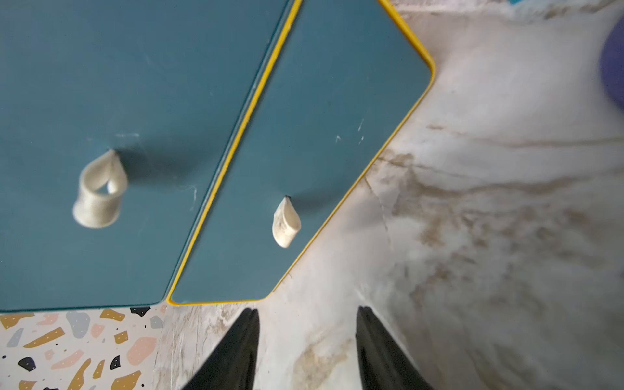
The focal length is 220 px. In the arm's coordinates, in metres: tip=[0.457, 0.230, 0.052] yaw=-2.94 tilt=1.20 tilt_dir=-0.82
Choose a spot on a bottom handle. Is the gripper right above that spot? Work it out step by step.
Bottom handle: at (286, 223)
Going straight down, the gripper lands at: (360, 317)
Offset right in the image: about -0.003 m
Offset up in the image: about 0.038 m
Image right, in the arm's axes = (cos(yaw), sin(yaw)) = (cos(-2.94), sin(-2.94)) = (-0.980, -0.200)
Image up, in the arm's axes = (-sin(yaw), cos(yaw)) = (0.200, -0.980)
Move = offset right * image right + offset up * image up = -0.003 * (-0.980, -0.200) + 0.038 * (0.200, -0.980) = (0.011, -0.037) m
New position = tip + move = (0.457, 0.230) + (0.011, -0.037) = (0.468, 0.193) m
Length of the move = sqrt(0.011^2 + (-0.037)^2) = 0.039 m
Lined up (within 0.02 m)? 0.039 >= 0.02, so no
